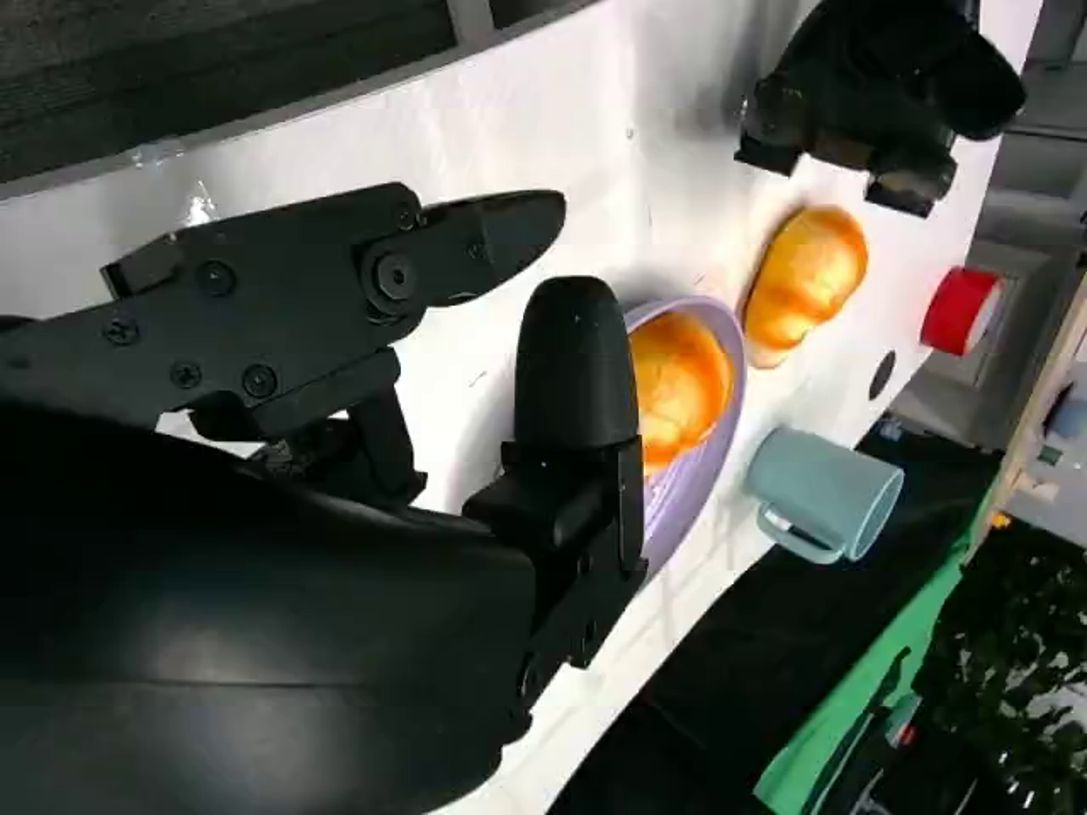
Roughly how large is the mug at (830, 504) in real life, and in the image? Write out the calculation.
Real size ≈ 10.8 cm
Edge pixels: (746, 472), (884, 525)
Size in pixels = √((884 − 746)² + (525 − 472)²) = 148 px
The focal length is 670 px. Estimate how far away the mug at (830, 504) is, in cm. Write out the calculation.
Distance = focal length × real size / size in pixels = 670 × 10.8 / 148 = 48.9 cm
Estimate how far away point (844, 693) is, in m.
0.88
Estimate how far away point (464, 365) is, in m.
0.26
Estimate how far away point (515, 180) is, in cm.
23.8
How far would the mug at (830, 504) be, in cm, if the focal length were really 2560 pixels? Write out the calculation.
Distance = focal length × real size / size in pixels = 2560 × 10.8 / 148 = 186.8 cm
